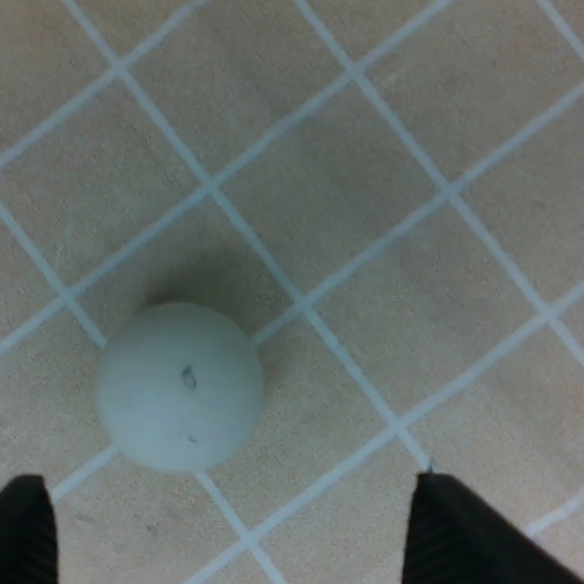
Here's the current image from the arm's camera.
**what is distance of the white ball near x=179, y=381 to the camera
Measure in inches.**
~7.2 inches

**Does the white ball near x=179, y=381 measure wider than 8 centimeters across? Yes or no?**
no

